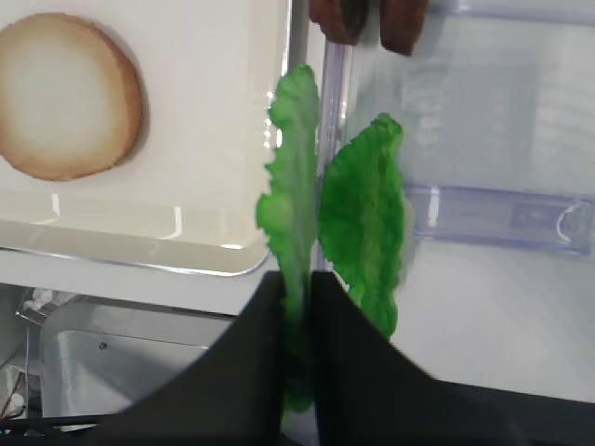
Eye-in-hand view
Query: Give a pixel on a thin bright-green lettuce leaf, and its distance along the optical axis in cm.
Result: (290, 205), 11 centimeters
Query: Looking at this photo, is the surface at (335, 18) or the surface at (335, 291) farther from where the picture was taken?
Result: The surface at (335, 18)
